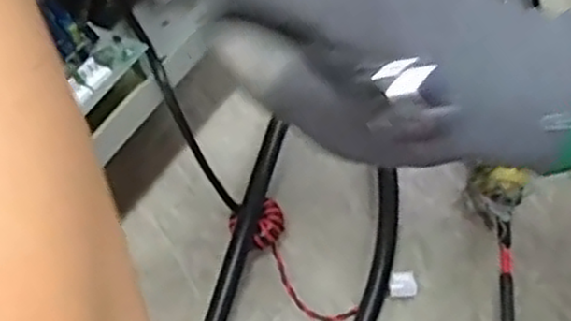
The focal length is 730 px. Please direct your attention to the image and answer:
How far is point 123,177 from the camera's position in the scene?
39.6 cm

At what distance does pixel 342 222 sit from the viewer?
1.349 feet

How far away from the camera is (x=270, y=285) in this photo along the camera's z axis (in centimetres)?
39.4

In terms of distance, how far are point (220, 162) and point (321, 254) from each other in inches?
2.95

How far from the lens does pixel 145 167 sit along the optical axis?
1.323 feet

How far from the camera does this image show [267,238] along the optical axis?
0.377 m

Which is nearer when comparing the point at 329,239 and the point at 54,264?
the point at 54,264

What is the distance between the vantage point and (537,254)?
0.413m

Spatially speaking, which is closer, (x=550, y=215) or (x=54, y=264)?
(x=54, y=264)

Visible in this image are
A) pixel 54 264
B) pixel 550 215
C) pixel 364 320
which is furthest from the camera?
pixel 550 215

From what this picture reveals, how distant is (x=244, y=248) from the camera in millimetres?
372

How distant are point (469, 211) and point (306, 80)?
0.636ft

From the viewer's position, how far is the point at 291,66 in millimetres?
252

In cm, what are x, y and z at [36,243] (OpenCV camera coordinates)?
(-5.1, 1.7, 14.6)

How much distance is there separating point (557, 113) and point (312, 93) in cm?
8.7

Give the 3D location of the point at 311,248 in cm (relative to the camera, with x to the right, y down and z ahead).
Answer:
(1.4, 4.8, 40.4)

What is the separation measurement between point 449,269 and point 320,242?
7.1 centimetres

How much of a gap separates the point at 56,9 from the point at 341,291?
0.684 feet

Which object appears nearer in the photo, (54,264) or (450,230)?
(54,264)

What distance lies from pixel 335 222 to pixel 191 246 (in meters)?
0.081

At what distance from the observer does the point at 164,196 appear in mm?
406

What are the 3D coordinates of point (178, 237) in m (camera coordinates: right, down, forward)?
(-0.060, 0.043, 0.402)

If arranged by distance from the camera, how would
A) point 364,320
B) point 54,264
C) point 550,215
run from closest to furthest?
1. point 54,264
2. point 364,320
3. point 550,215
